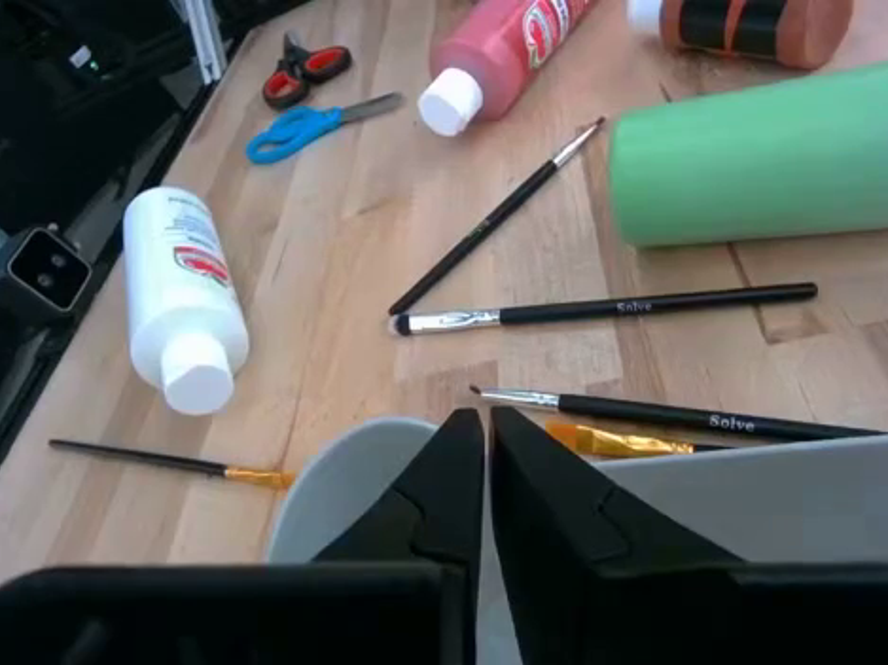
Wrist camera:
To swap the places of the white cap located at (449, 101) and the brown paint bottle located at (790, 31), which way in the image must the white cap located at (449, 101) move, right or left? right
Listing them left to right as the camera sees them, which should I name first, the brown paint bottle located at (790, 31) or the white cap located at (449, 101)? the white cap
